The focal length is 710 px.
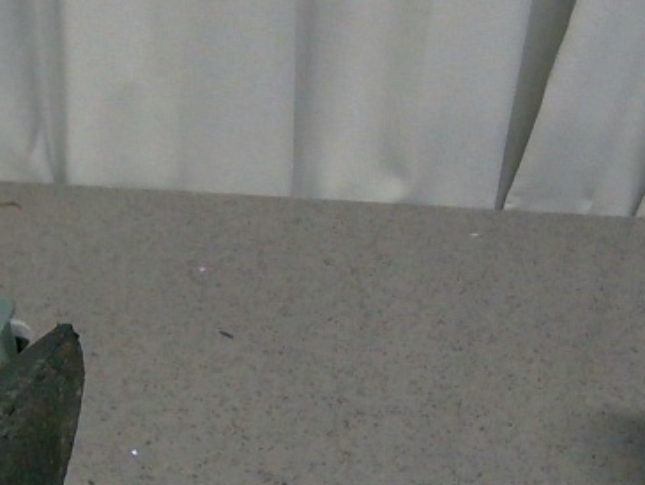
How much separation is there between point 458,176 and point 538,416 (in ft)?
0.80

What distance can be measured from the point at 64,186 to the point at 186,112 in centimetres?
14.0

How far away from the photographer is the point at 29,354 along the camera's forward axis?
89mm

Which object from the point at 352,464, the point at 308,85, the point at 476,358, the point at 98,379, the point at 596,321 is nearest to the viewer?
the point at 352,464

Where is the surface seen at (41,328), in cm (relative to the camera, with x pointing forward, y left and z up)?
(48.4, 19.4, -5.9)

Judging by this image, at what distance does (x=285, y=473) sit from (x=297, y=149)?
0.998ft

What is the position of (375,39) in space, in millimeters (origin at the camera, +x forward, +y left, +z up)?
(560, -42, 162)

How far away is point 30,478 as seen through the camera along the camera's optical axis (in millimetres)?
84

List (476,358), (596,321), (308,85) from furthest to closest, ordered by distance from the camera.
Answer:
(308,85) → (596,321) → (476,358)

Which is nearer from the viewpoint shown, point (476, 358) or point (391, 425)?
point (391, 425)

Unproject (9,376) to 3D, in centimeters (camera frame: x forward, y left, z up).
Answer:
(8.5, 3.8, -1.6)

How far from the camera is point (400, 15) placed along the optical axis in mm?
547

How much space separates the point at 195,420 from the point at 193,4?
1.013 ft

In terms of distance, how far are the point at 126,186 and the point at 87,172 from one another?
1.42 inches

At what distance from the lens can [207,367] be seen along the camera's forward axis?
1.530 feet

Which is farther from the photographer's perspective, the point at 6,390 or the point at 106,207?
the point at 106,207

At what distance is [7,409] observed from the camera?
0.08 meters

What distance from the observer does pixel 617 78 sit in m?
0.57

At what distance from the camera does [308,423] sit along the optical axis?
1.431ft

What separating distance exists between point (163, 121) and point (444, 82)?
236mm

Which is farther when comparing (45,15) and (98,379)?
(45,15)

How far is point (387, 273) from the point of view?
1.851 feet

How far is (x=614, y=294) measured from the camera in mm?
567
